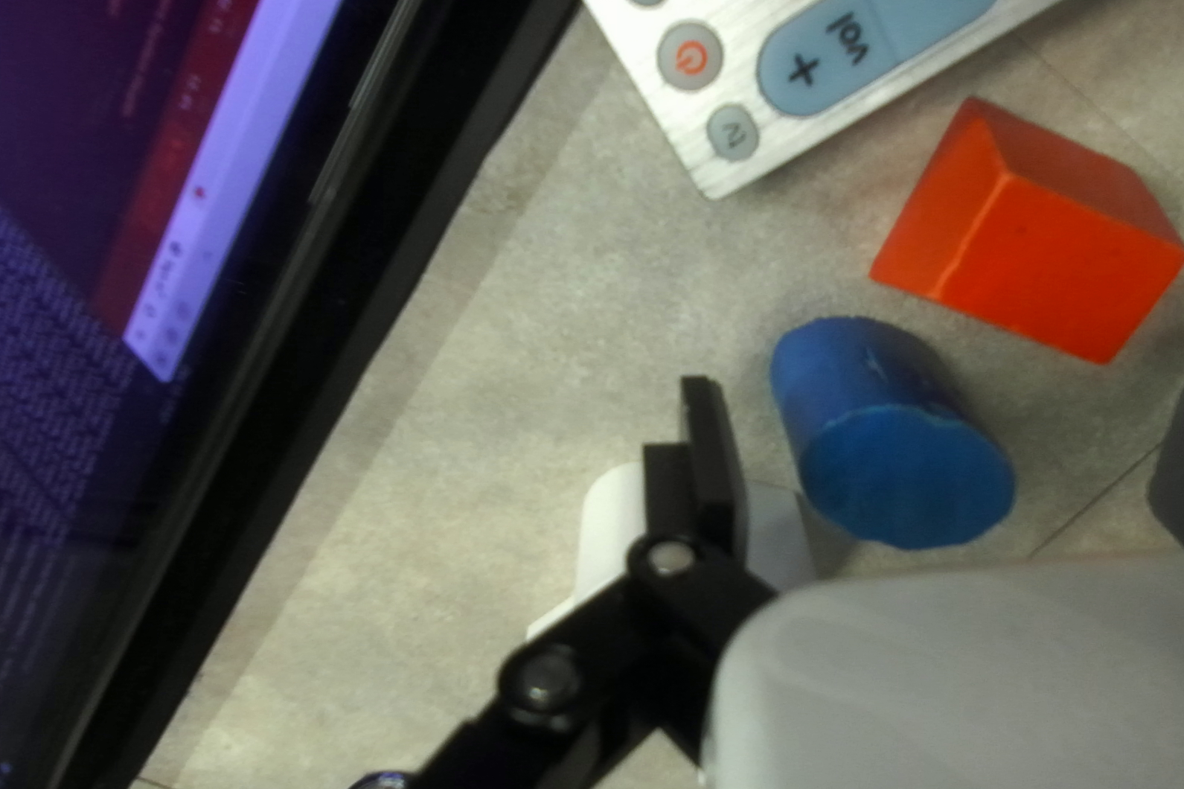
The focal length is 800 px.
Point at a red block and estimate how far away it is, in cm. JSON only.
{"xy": [1042, 231], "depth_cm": 13.6}
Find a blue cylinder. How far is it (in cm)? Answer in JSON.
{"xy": [900, 461], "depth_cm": 14.9}
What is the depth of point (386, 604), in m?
0.215
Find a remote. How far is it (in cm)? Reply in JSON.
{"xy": [840, 61], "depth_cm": 13.0}
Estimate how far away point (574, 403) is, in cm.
18.5
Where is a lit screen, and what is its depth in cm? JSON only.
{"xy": [112, 210], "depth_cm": 15.5}
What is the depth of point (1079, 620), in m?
0.076
